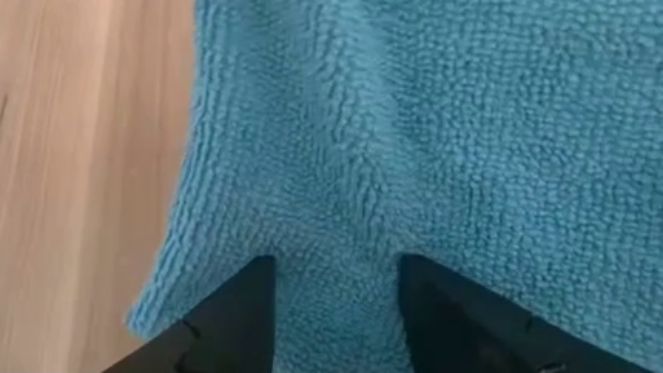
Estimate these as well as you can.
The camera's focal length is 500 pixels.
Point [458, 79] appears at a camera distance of 10.6 cm.
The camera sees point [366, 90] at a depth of 10.6 cm.
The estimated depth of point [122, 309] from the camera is 12.4 cm.
